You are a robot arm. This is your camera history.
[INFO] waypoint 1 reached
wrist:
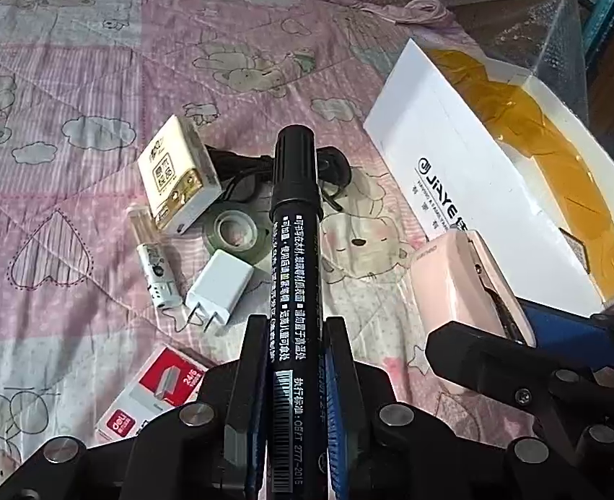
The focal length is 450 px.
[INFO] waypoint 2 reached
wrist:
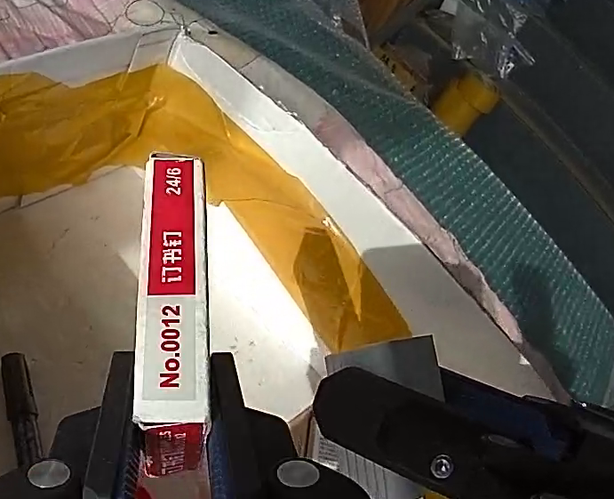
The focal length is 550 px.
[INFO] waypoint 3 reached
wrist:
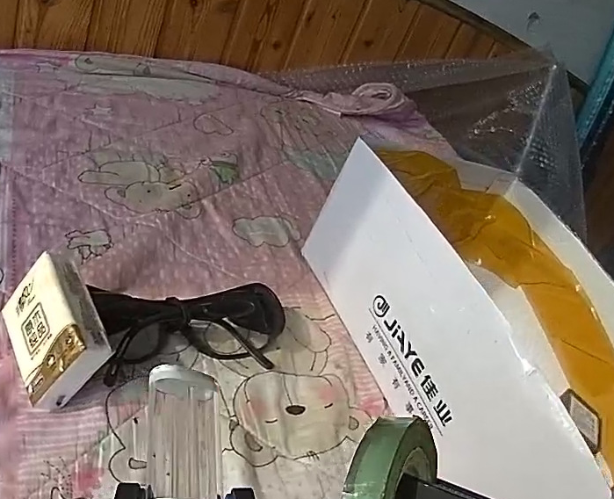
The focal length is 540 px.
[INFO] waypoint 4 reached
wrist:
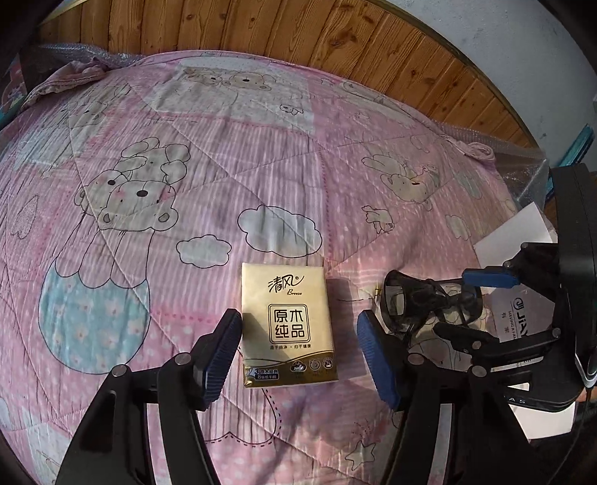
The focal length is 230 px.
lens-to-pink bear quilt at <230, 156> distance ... 0.205m
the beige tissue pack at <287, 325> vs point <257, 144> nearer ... The beige tissue pack at <287, 325>
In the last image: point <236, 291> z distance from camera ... 0.147m
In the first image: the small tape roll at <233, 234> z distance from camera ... 0.337m
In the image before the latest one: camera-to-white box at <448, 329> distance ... 0.330m
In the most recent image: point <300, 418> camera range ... 0.115m
